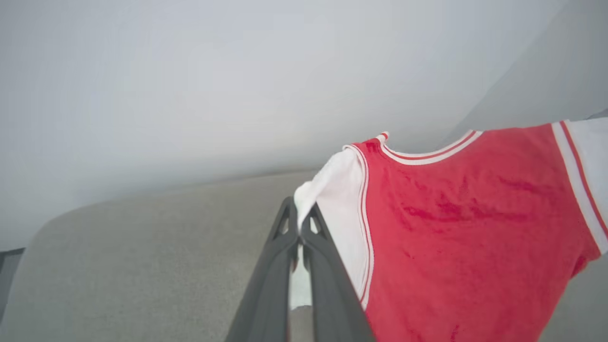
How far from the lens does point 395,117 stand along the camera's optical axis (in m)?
0.533

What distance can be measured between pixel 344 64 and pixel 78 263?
48.4cm

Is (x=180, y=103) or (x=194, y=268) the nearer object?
(x=194, y=268)

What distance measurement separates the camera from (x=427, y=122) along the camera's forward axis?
1.892ft

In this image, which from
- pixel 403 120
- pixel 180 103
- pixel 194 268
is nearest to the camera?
pixel 194 268

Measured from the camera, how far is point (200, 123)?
428mm

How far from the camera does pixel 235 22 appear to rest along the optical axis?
0.961ft

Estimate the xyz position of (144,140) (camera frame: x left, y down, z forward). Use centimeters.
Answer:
(29.5, -4.4, 43.1)

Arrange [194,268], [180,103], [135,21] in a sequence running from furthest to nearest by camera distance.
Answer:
[180,103]
[194,268]
[135,21]

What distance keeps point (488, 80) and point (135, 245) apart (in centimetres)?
73.2

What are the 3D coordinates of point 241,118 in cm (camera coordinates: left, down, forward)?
(11.4, -8.5, 44.0)

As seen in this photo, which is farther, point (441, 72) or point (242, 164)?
point (242, 164)

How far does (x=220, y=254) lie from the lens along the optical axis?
0.335 m

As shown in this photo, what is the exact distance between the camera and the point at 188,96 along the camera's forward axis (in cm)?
37.5

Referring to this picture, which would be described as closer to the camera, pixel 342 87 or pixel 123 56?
pixel 123 56

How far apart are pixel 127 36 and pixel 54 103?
176 mm

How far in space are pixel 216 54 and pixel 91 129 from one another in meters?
0.256

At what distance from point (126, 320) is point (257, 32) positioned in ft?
1.319

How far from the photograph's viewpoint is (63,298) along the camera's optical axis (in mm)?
278

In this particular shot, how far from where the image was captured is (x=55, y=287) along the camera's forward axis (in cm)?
28.3

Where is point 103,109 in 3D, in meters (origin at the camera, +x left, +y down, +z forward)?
(0.317, -0.086, 0.363)

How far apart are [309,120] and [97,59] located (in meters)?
0.343

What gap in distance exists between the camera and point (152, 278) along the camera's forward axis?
12.03 inches
